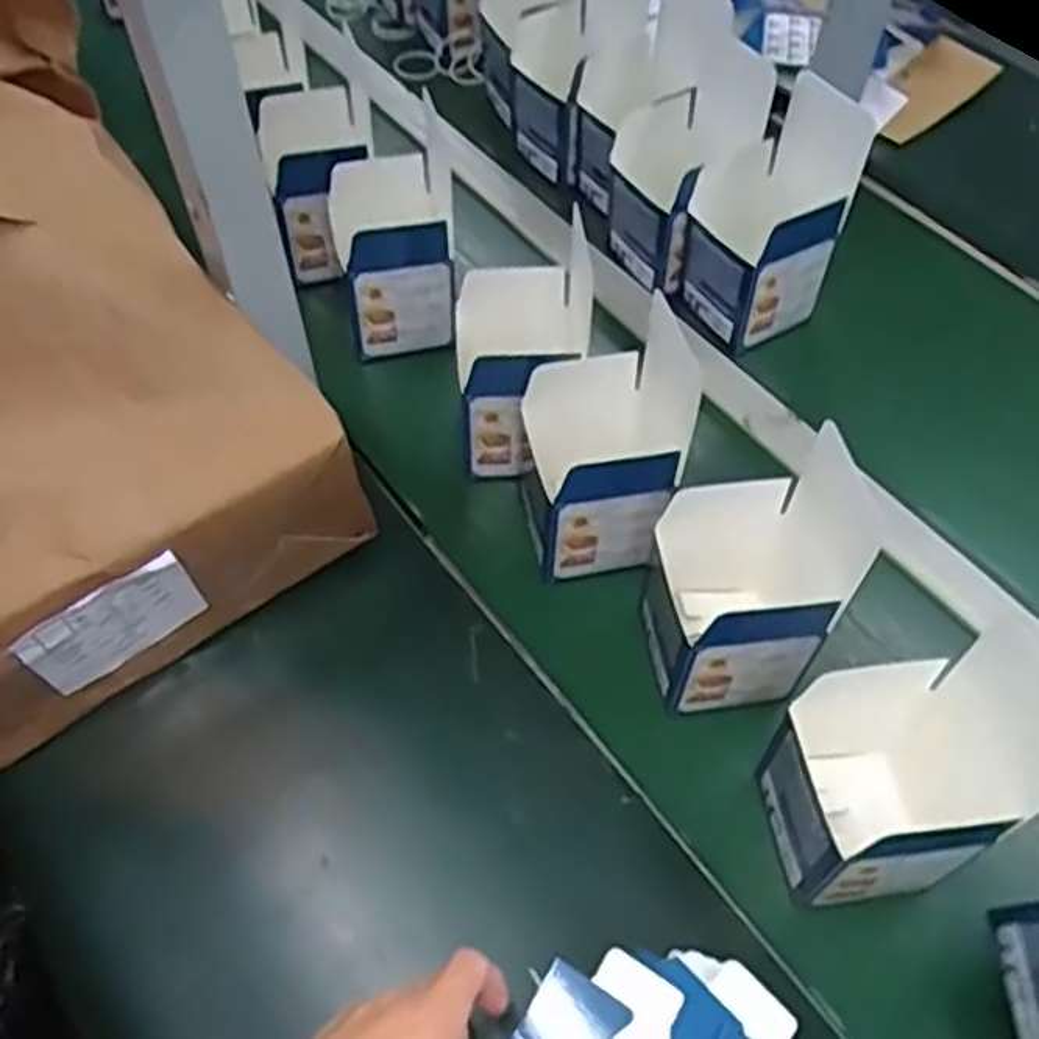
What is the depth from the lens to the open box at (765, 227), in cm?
73.7
